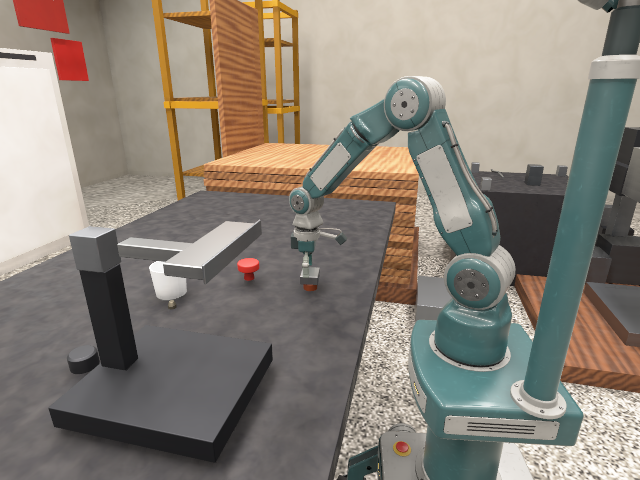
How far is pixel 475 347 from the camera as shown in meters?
0.788

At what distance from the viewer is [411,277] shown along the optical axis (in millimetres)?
2815

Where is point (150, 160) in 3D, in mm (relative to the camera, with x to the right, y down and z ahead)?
(-2816, -1321, 6657)

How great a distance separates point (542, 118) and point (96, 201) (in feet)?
19.135

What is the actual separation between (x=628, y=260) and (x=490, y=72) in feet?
10.747

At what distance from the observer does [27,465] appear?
0.580 meters

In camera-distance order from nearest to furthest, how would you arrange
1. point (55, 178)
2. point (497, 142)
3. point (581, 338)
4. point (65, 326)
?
point (65, 326) → point (581, 338) → point (55, 178) → point (497, 142)

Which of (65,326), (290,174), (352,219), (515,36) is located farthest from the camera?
(515,36)

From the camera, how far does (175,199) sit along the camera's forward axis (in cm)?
528.5

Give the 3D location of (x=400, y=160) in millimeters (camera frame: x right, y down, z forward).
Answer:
(583, -576, 2901)

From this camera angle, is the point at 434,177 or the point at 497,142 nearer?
the point at 434,177

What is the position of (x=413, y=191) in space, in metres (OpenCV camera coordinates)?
(0.576, -0.299, 2.469)

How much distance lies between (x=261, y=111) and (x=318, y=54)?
7.461 feet

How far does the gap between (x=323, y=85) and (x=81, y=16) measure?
11.696 ft

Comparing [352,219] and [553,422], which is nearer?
[553,422]

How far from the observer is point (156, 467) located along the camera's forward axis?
577 millimetres

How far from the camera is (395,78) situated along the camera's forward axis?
535.3 centimetres

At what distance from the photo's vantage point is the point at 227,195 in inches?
80.86

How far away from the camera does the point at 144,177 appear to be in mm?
6609

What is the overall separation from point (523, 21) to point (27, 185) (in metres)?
5.515

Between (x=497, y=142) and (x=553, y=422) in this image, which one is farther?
(x=497, y=142)

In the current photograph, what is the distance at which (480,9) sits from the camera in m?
4.867

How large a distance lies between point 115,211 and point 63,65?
1.615 m
